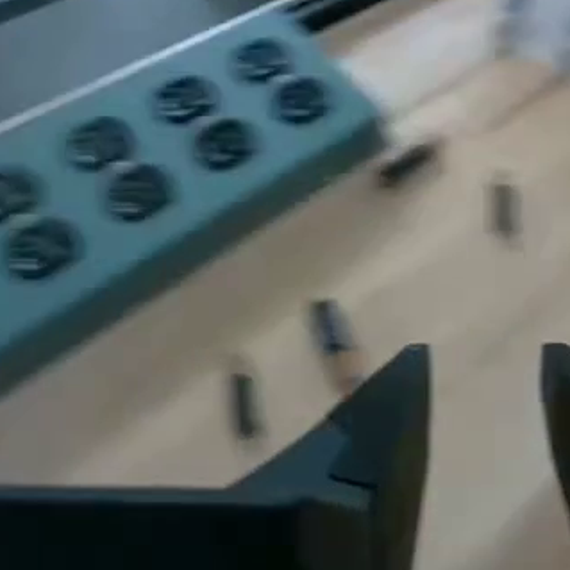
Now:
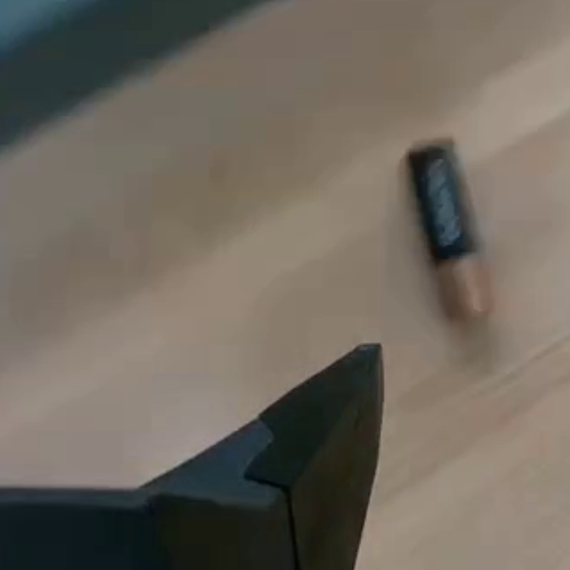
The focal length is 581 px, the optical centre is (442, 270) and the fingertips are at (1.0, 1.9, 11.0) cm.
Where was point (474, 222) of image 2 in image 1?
[353, 335]
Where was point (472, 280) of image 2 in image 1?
[352, 361]
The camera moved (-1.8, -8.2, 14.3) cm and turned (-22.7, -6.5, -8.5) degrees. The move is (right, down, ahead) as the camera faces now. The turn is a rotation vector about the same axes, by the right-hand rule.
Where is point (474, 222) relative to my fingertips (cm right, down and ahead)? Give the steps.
Same point in image 1: (353, 335)
Lens distortion: small
Without the rotation = (353, 335) rotated by (22.7, 6.5, 8.5) degrees = (427, 92)
Disparity in y = 92 - 222 = -130 px
Pixels from centre = 92 - 270 = -178 px
Depth = (focal length * move down - pixels from centre * move ahead) / disparity = (581 * (-8.2) - (-178) * 14.3) / (-130) = (-4764.2 - (-2545.4)) / (-130) = -2218.8 / (-130) = 17.1 cm
Right of the camera = (x - centre x) * depth / focal length = (474 - 442) * 17.1 / 581 = 0.9 cm
Down from the camera = (y - centre y) * depth / focal length = (222 - 270) * 17.1 / 581 = -1.4 cm
Offset = (right, down, depth) - fingertips = (0.9, -1.4, 17.1) - (1.0, 1.9, 11.0) = (-0.1, -3.3, 6.1) cm
Between the fingers? no
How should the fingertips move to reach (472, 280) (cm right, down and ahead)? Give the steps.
Same point in image 1: (352, 361)
Lens distortion: small
Without the rotation = (352, 361) rotated by (22.7, 6.5, 8.5) degrees = (423, 119)
Disparity in y = 119 - 280 = -161 px
Pixels from centre = 119 - 270 = -151 px
Depth = (focal length * move down - pixels from centre * move ahead) / disparity = (581 * (-8.2) - (-151) * 14.3) / (-161) = (-4764.2 - (-2159.3)) / (-161) = -2604.9 / (-161) = 16.2 cm
Right of the camera = (x - centre x) * depth / focal length = (472 - 442) * 16.2 / 581 = 0.8 cm
Down from the camera = (y - centre y) * depth / focal length = (280 - 270) * 16.2 / 581 = 0.3 cm
Offset = (right, down, depth) - fingertips = (0.8, 0.3, 16.2) - (1.0, 1.9, 11.0) = (-0.2, -1.6, 5.2) cm
Between the fingers? no
